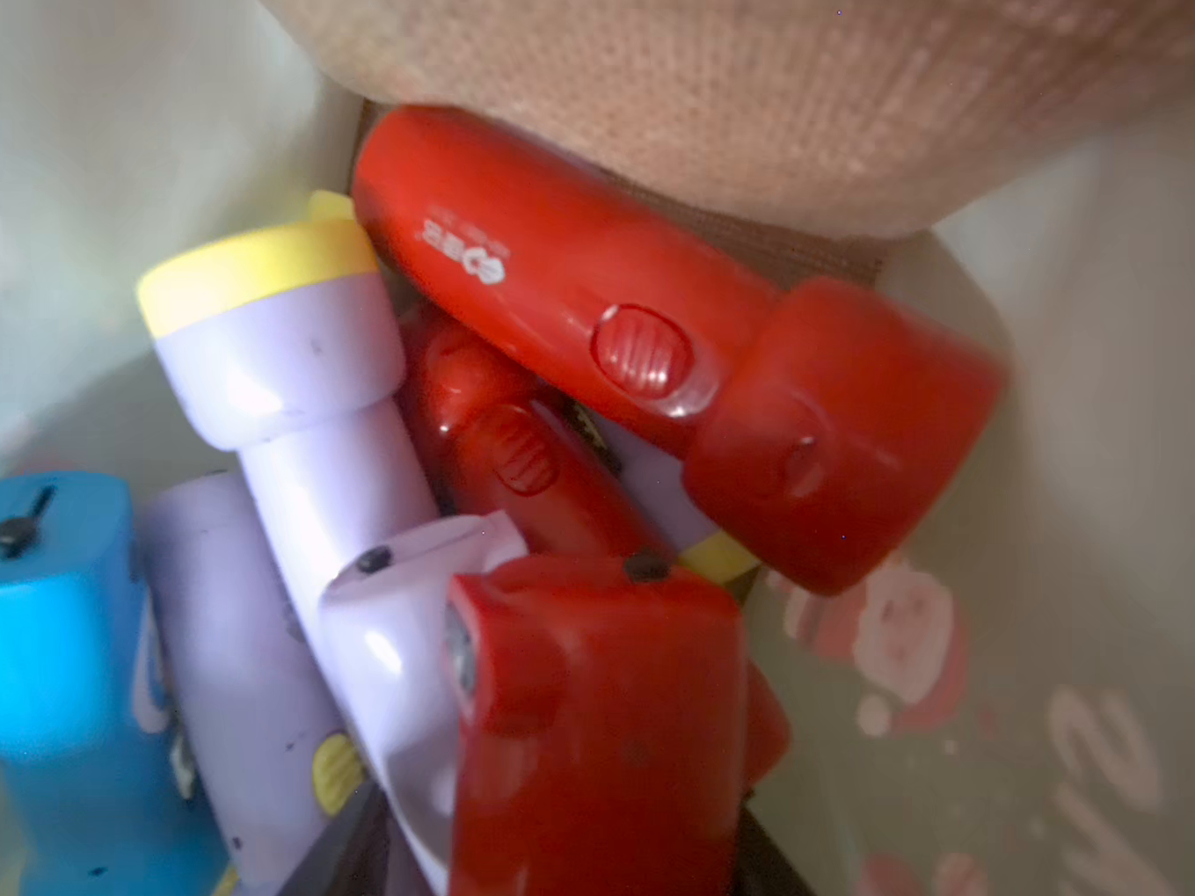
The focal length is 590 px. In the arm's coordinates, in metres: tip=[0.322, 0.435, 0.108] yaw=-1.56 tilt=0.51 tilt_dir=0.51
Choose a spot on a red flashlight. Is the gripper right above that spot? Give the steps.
Red flashlight: at (590, 775)
Going straight down, the gripper lands at: (544, 816)
Offset right in the picture: about 0.012 m
Offset up in the picture: about 0.021 m
Picture right, in the arm's axes = (cos(yaw), sin(yaw)) = (cos(-1.56), sin(-1.56)) = (0.011, -1.000)
Picture up, in the arm's axes = (-sin(yaw), cos(yaw)) = (1.000, 0.011)
Move = offset right * picture right + offset up * picture up = 0.012 * (0.011, -1.000) + 0.021 * (1.000, 0.011) = (0.021, -0.012) m
Goal = tip + move = (0.322, 0.435) + (0.021, -0.012) = (0.343, 0.423) m
Distance to move = sqrt(0.021^2 + (-0.012)^2) = 0.024 m
Lined up (within 0.02 m)? 0.024 >= 0.02, so no
